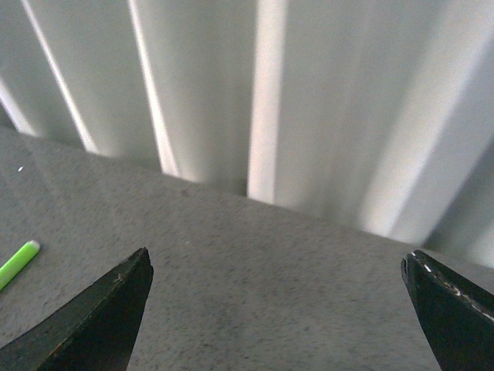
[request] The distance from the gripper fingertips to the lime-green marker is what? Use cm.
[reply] 39.4 cm
